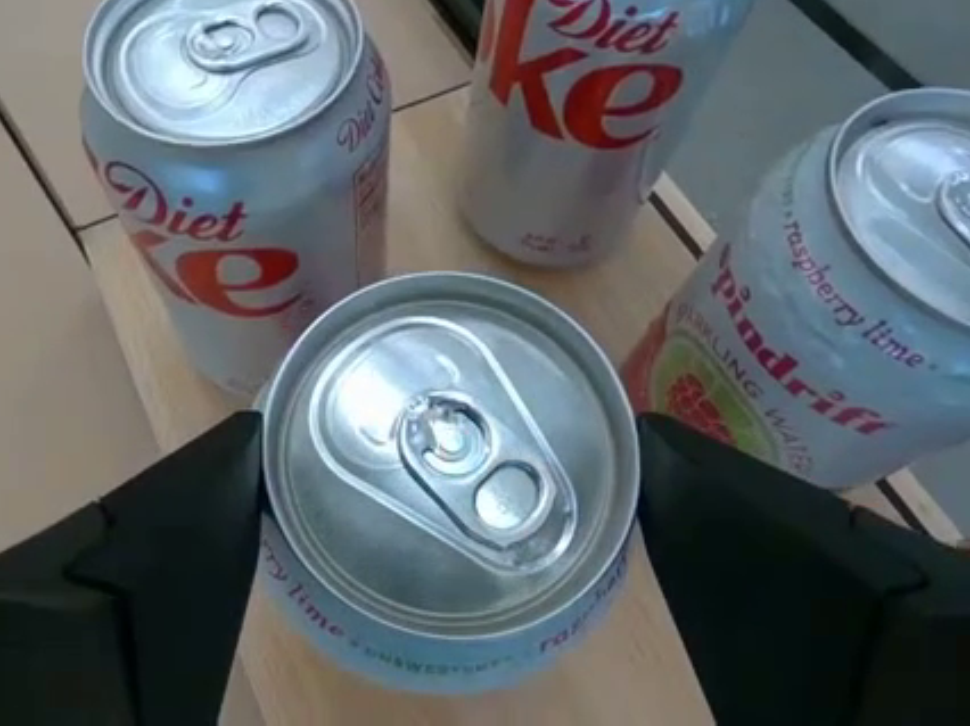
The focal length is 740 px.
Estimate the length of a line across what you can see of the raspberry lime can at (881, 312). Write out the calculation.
Physical span ≈ 6.4 cm
Opposite edges: (809, 140), (939, 448)
Span in pixels = √((939 − 809)² + (448 − 140)²) = 334 px
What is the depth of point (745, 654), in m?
0.08
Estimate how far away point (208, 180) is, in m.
0.14
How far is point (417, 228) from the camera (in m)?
0.27
